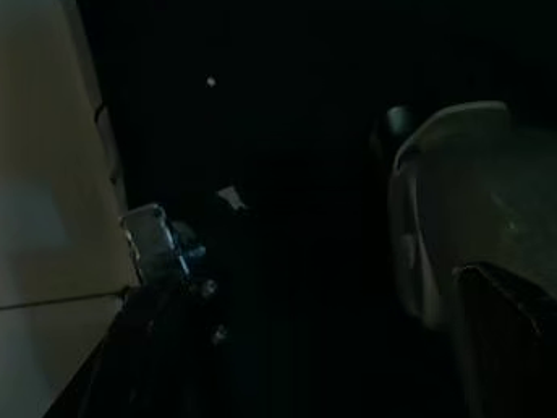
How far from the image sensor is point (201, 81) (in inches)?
24.55

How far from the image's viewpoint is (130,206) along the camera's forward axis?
0.675 meters

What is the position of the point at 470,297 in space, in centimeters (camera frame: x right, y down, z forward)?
(3.2, 1.4, 11.0)

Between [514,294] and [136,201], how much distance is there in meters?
0.603

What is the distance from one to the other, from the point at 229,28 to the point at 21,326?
42.3 centimetres

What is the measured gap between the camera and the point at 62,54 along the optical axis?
633mm

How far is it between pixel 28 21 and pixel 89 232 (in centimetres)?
22.3

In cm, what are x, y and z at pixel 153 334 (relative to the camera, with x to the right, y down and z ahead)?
(-1.7, 1.7, 8.9)

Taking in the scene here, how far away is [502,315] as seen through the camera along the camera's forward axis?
9.7 cm

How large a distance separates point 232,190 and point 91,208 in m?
0.155

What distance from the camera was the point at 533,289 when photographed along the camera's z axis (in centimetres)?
9.8

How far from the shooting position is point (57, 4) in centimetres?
61.8

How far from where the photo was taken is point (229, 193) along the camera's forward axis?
659mm

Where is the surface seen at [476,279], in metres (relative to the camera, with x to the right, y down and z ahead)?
(0.032, 0.011, 0.107)

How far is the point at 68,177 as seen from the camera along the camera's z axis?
2.226ft

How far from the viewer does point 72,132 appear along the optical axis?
659 millimetres

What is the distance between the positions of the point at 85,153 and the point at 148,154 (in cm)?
6.9
